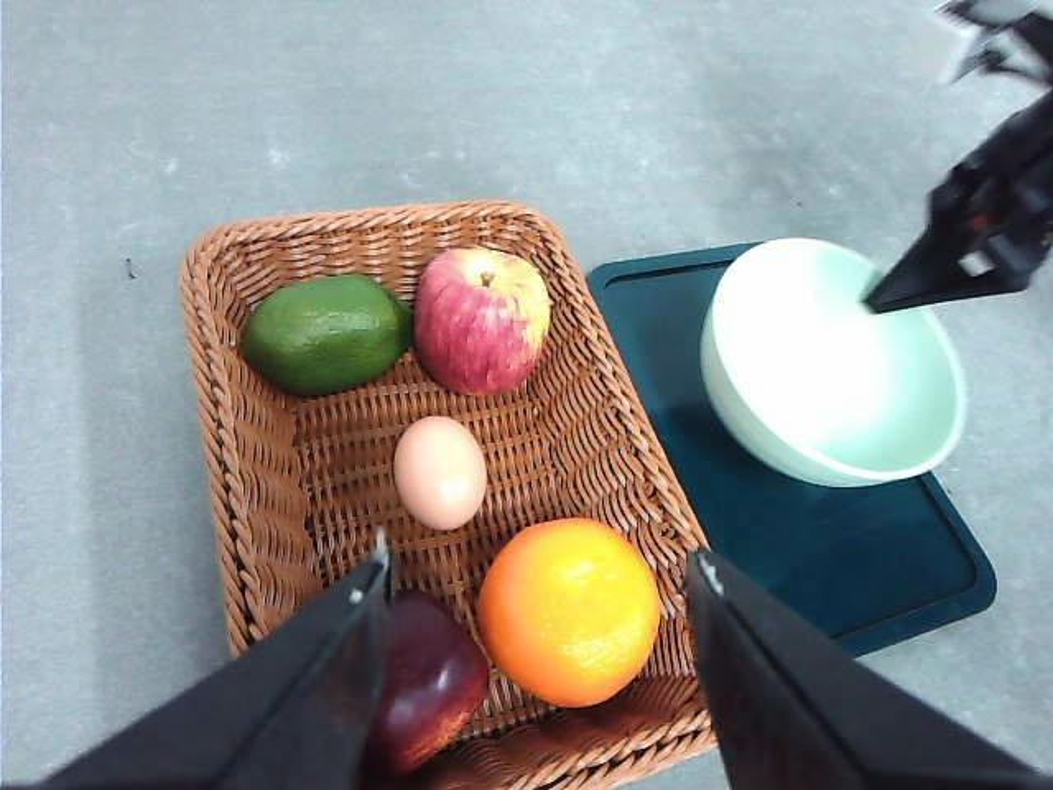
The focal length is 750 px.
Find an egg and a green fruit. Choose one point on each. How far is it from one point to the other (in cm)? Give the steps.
Egg: pixel (440, 468), depth ≈ 34.5 cm
Green fruit: pixel (323, 336), depth ≈ 35.8 cm
Gap in the image plane ≈ 8.4 cm
Depth gap = 35.8 - 34.5 = 1.3 cm
Straight-line distance = √(gap in the image plane² + depth gap²) = √(8.4² + 1.3²) = 8.5 cm
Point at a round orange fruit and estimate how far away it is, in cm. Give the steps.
Pixel: (568, 599)
Opposite edges: (495, 559), (645, 660)
Apparent size = √((645 - 495)² + (660 - 559)²) = 181 px
Physical size ≈ 7.4 cm
Distance = focal length · physical size / apparent size = 750 · 7.4 / 181 = 30.7 cm
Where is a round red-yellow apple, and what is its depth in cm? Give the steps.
Pixel: (481, 313)
Opposite edges: (482, 249), (482, 394)
Apparent size = 394 - 249 = 145 px
Physical size ≈ 7.5 cm
Distance = focal length · physical size / apparent size = 750 · 7.5 / 145 = 38.8 cm
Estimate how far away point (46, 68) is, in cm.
50.3
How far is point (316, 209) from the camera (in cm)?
48.0
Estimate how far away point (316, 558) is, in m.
0.348
